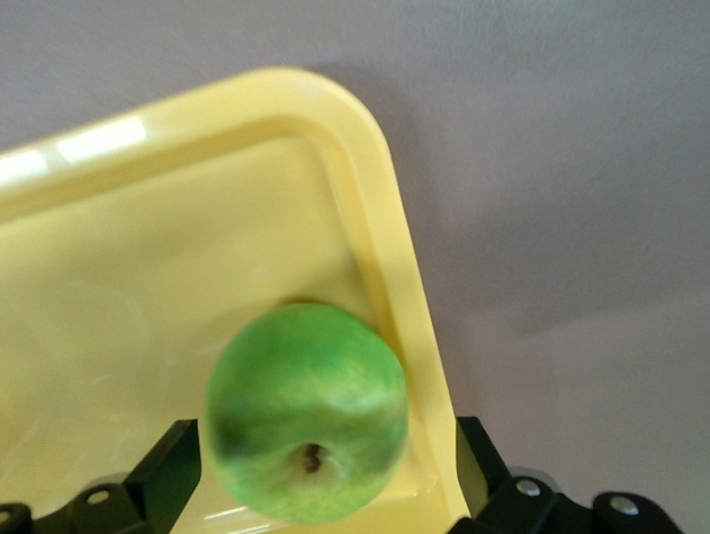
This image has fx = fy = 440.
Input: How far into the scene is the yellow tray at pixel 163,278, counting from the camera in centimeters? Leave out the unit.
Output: 19.3
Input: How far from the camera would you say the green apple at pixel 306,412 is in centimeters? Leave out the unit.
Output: 14.2
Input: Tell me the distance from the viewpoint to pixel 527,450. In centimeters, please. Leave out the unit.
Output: 24.8
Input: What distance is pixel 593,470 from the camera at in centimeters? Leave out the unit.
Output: 25.7
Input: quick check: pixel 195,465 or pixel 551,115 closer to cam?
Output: pixel 195,465
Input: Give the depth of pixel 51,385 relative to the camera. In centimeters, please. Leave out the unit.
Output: 21.6
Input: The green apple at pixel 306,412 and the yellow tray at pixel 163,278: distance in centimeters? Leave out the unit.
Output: 9.6
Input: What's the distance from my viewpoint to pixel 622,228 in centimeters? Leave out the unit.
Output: 19.4
